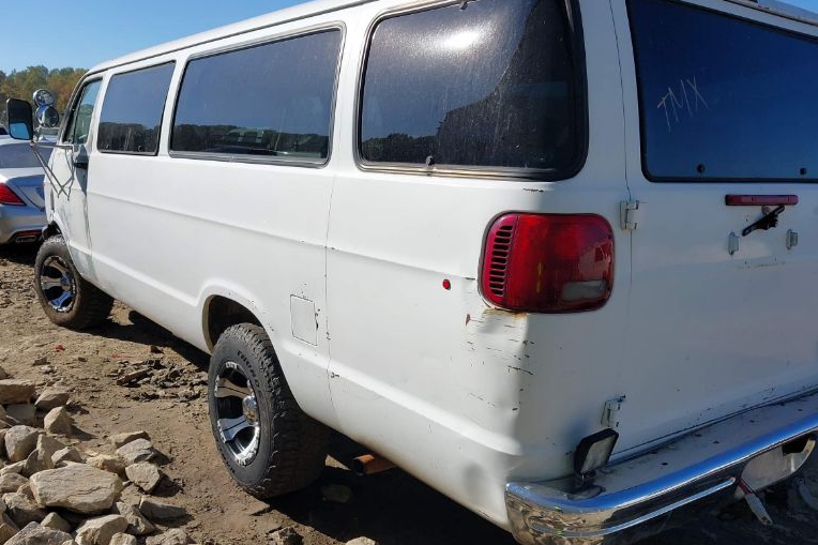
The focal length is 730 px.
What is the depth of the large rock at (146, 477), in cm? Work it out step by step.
Edges: (125, 467), (155, 489)
Real size: about 19.0 cm
Size in pixels = sqrt((155 - 125)^2 + (489 - 467)^2) = 37 px
Distance = focal length * real size / size in pixels = 730 * 19.0 / 37 = 374.9 cm
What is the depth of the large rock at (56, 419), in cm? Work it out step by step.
Edges: (58, 406), (58, 434)
Real size: about 16.6 cm
Size in pixels = 434 - 406 = 28 px
Distance = focal length * real size / size in pixels = 730 * 16.6 / 28 = 432.8 cm
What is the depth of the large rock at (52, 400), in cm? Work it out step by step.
Edges: (34, 403), (70, 393)
Real size: about 23.3 cm
Size in pixels = sqrt((70 - 34)^2 + (403 - 393)^2) = 37 px
Distance = focal length * real size / size in pixels = 730 * 23.3 / 37 = 459.7 cm
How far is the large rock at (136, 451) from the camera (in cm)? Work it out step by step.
Edges: (115, 454), (154, 448)
Real size: about 21.7 cm
Size in pixels = sqrt((154 - 115)^2 + (454 - 448)^2) = 39 px
Distance = focal length * real size / size in pixels = 730 * 21.7 / 39 = 406.2 cm
